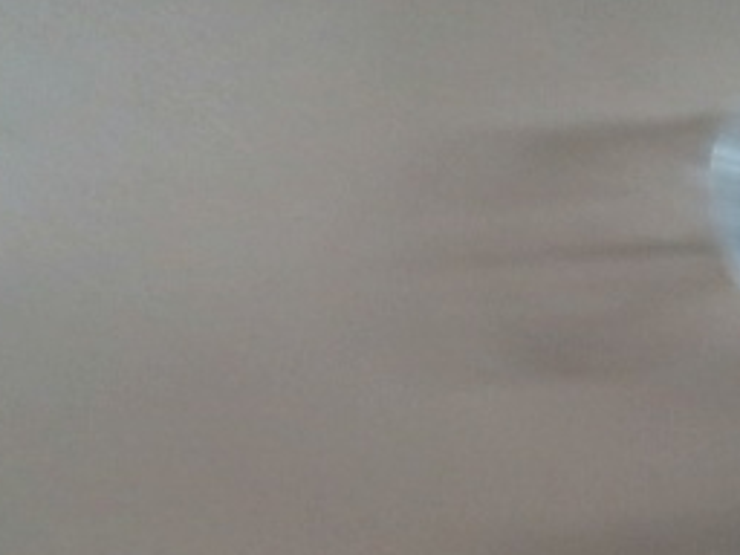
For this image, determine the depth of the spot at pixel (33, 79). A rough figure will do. approximately 47 cm
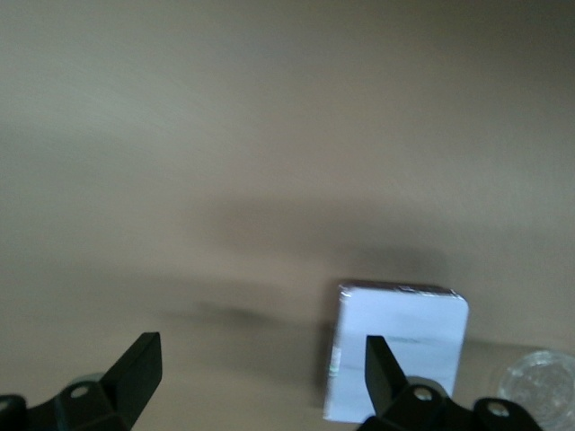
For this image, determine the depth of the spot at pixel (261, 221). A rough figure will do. approximately 20 cm
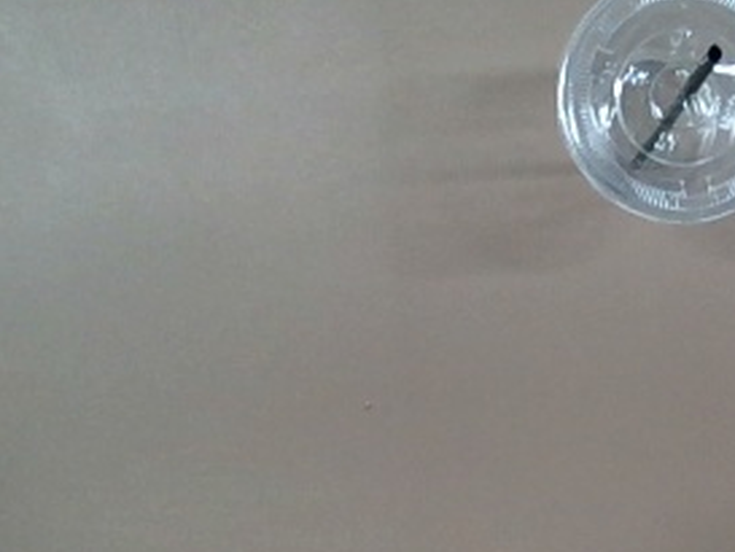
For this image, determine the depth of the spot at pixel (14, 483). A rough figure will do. approximately 62 cm
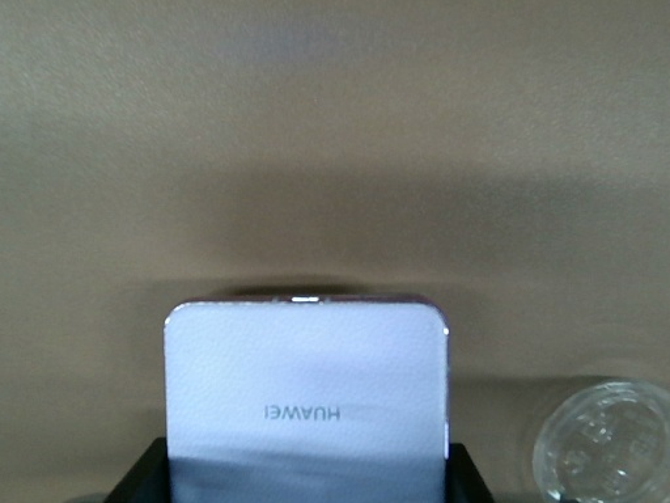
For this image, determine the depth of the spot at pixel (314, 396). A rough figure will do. approximately 13 cm
